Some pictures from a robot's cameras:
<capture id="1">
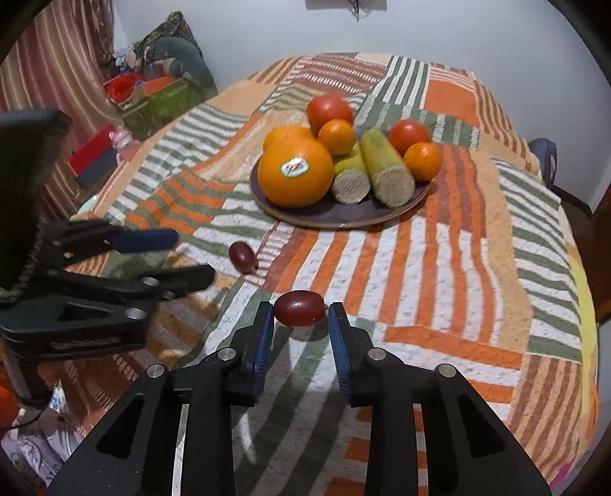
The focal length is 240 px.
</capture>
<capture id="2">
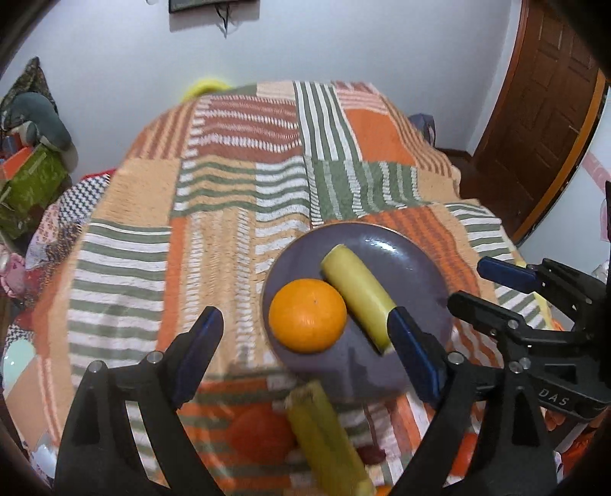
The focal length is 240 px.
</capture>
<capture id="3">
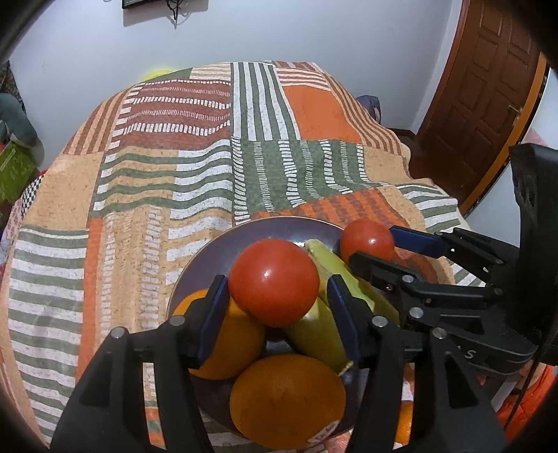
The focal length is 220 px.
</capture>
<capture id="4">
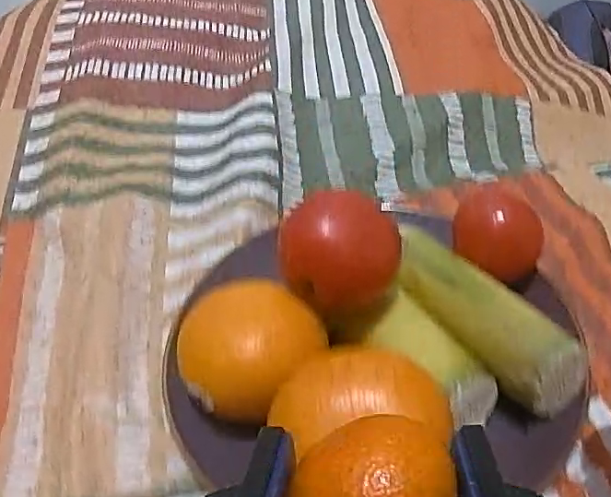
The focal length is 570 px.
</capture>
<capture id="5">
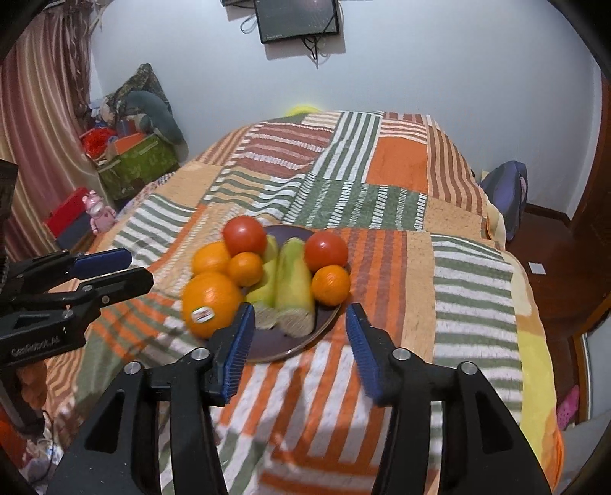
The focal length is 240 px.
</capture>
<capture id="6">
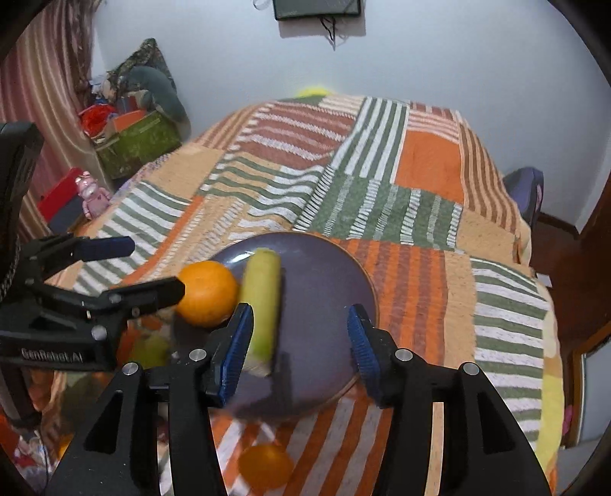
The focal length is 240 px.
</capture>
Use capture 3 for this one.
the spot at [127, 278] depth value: 153 mm.
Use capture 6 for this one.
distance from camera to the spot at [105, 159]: 1062 mm.
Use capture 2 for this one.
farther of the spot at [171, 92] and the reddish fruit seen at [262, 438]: The spot at [171, 92].
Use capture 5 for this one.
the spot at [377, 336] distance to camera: 88 mm.
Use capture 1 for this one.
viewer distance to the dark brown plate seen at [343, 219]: 189 mm.
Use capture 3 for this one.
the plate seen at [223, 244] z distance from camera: 180 mm.
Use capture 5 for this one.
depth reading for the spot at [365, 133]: 480 mm.
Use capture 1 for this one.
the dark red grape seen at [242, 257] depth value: 170 mm.
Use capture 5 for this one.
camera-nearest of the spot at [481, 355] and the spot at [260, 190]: The spot at [481, 355].
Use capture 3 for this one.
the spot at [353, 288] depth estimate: 140 mm.
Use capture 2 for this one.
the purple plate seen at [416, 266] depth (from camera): 240 mm.
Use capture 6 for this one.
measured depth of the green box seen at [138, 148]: 1064 mm.
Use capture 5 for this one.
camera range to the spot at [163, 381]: 64 mm.
